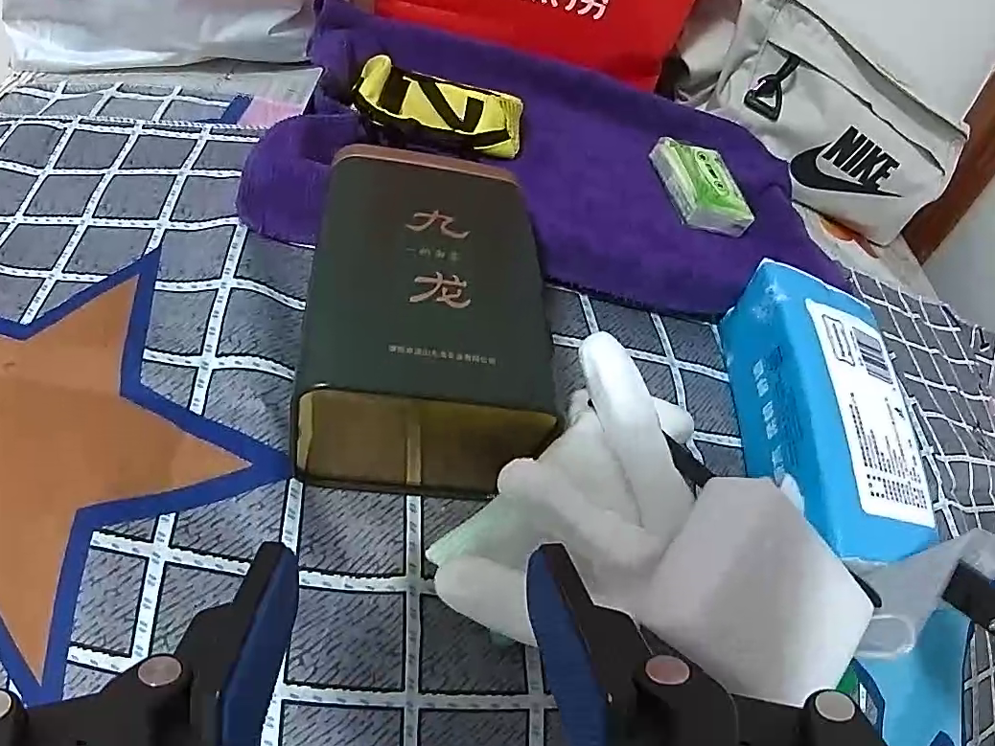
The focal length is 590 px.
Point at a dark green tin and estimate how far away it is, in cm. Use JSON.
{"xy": [428, 319], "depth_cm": 17.1}
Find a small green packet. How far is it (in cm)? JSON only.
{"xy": [701, 185], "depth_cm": 33.0}
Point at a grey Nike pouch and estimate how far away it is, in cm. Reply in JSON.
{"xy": [825, 127], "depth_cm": 35.7}
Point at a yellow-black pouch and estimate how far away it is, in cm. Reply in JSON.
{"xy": [437, 108], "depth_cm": 32.1}
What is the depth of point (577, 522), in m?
0.145
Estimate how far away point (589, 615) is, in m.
0.089
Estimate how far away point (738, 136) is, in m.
0.378
